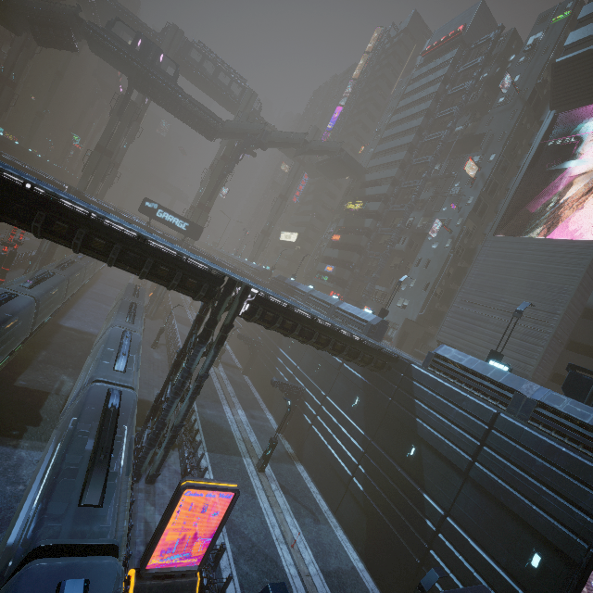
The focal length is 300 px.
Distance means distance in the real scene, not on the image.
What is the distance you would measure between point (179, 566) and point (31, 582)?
6.52m

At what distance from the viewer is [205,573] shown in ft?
40.2

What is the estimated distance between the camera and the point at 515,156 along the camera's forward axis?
123 ft

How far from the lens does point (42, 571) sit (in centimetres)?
667

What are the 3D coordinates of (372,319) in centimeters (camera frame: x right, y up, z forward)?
(671, -199, 2602)

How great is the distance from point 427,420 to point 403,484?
400 centimetres

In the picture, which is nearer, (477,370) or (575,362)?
(477,370)

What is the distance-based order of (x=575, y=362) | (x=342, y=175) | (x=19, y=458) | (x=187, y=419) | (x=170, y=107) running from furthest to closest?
(x=342, y=175) → (x=170, y=107) → (x=575, y=362) → (x=187, y=419) → (x=19, y=458)

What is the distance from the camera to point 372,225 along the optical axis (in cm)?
4728

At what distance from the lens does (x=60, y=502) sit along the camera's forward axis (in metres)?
9.23

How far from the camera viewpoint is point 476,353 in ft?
91.8

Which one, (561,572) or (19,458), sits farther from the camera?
(19,458)

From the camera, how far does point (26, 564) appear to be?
6926 mm

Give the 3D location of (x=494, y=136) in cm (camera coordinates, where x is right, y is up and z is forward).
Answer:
(2544, 2055, 3812)

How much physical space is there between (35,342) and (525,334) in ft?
138

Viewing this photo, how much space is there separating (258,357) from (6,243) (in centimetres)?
2759

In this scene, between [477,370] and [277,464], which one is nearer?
[477,370]

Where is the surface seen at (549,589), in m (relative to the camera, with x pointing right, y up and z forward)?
(10.04, -11.61, 11.74)

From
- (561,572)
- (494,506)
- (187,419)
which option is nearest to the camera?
(561,572)

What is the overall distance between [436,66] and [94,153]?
56187 millimetres

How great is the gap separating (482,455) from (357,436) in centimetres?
848

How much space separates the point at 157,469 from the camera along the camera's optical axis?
1595 cm

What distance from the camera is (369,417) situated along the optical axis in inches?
853
